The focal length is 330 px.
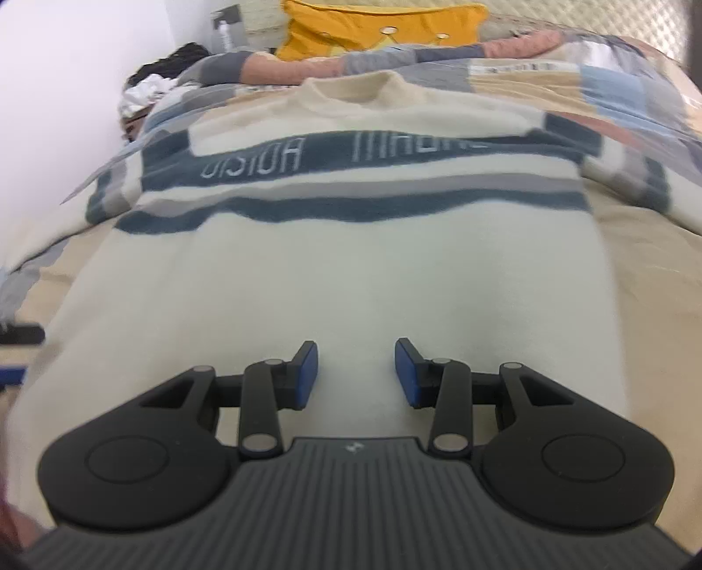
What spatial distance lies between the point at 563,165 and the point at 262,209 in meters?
0.28

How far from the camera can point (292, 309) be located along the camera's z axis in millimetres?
188

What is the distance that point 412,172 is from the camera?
0.906 feet

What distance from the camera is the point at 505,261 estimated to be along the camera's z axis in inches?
6.94

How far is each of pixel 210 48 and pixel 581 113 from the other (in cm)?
151.6

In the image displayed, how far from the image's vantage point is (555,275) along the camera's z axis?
162mm

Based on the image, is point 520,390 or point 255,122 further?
point 255,122

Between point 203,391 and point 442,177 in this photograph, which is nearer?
point 203,391

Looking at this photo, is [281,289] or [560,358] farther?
[281,289]

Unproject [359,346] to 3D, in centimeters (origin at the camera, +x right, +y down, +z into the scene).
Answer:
(0.1, 3.5, 15.1)

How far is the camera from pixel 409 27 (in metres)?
0.76

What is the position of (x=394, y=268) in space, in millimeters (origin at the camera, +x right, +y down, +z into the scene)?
(23, -2, 199)

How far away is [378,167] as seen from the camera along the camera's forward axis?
29.5 cm

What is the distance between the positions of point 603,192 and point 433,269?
223mm

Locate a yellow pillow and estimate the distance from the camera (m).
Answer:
(381, 27), 0.780 m

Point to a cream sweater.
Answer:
[351, 271]

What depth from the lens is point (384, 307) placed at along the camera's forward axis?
0.584 feet

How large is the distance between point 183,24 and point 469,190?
68.11 inches

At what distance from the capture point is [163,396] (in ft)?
0.23

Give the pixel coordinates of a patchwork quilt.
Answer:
(570, 83)
